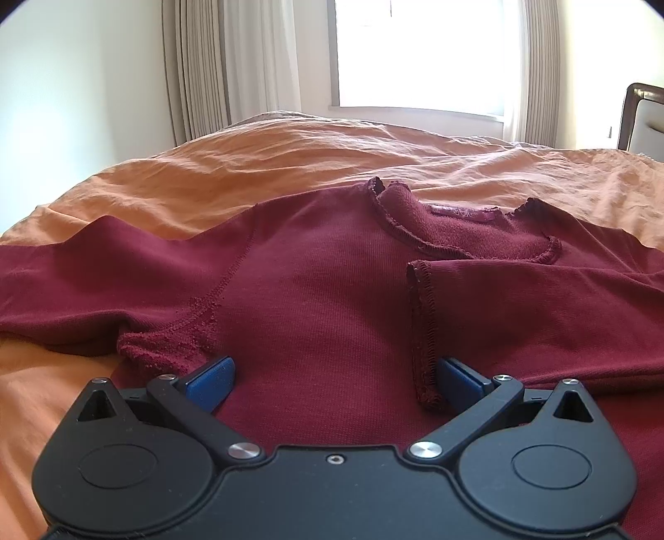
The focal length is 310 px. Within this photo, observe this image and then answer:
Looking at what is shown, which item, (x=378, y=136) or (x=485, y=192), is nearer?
(x=485, y=192)

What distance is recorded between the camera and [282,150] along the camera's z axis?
35.8 cm

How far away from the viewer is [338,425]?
11.1 centimetres

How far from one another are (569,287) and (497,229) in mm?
88

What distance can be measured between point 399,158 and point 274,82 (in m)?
2.231

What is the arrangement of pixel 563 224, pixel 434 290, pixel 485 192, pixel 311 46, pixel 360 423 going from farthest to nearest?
pixel 311 46 → pixel 485 192 → pixel 563 224 → pixel 434 290 → pixel 360 423

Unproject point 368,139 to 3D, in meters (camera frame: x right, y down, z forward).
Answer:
(0.047, -0.212, 0.417)

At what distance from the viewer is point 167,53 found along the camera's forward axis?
5.855 feet

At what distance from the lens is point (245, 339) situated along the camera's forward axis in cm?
14.9

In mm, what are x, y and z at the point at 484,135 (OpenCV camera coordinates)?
(1265, -1285, 2220)

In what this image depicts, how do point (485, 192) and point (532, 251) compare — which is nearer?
point (532, 251)

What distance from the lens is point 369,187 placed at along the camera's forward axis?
26.0 cm

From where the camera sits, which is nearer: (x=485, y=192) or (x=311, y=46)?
(x=485, y=192)

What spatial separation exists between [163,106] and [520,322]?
2837 mm

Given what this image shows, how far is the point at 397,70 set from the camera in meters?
2.119

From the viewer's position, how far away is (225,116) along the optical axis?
2189mm

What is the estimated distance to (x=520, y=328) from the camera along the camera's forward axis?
0.145 m

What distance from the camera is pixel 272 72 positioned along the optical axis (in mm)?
1966

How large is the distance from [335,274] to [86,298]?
0.575 ft

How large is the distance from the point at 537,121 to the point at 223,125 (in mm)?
2627

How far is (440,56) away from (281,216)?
2.766m

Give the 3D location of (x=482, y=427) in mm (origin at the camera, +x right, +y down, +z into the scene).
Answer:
(38, 36, 68)

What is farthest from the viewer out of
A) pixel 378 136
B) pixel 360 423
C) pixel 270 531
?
pixel 378 136
